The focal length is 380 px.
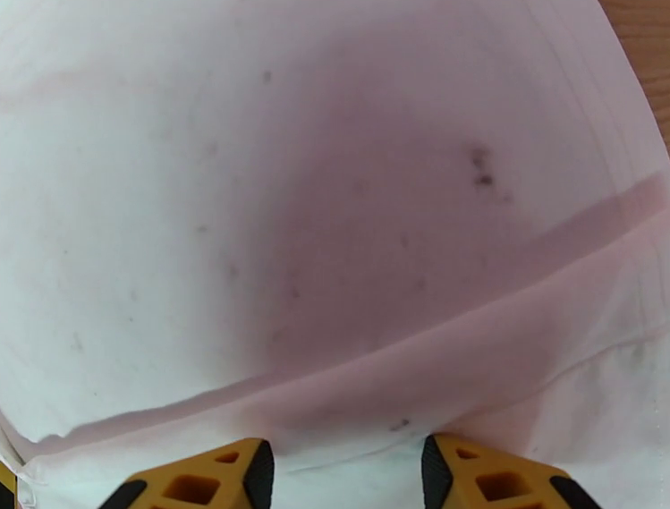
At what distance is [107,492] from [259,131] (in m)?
0.22

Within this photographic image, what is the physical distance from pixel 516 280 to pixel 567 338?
0.02m

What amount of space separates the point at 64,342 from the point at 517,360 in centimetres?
17.3

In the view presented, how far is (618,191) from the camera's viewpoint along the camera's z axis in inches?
2.65

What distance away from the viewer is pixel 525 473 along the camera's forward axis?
0.06m

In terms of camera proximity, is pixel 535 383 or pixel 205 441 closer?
pixel 535 383

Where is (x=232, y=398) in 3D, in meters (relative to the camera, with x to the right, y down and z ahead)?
(-0.032, 0.044, 0.107)

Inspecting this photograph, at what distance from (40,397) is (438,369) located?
0.723 feet

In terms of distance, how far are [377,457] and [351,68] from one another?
0.341 ft

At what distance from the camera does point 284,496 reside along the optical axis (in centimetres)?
11.2

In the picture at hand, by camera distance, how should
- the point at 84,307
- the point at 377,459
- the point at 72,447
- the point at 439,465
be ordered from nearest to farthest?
1. the point at 439,465
2. the point at 377,459
3. the point at 84,307
4. the point at 72,447

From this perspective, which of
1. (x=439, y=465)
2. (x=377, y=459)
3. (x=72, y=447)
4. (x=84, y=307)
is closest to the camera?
(x=439, y=465)

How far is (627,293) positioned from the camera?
71mm

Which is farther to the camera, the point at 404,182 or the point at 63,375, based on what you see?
the point at 63,375

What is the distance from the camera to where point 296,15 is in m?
0.08

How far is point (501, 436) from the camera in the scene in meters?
0.09

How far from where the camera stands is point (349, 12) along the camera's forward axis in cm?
7.5

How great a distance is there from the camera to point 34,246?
0.12 m

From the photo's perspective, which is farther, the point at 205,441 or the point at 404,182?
the point at 205,441

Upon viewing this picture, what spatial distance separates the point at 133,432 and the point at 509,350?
0.15 metres

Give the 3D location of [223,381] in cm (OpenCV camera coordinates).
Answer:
(-3.4, 3.8, 10.6)

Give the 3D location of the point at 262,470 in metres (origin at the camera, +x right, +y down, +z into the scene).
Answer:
(-0.018, 0.052, 0.079)

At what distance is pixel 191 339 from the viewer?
10.6 centimetres
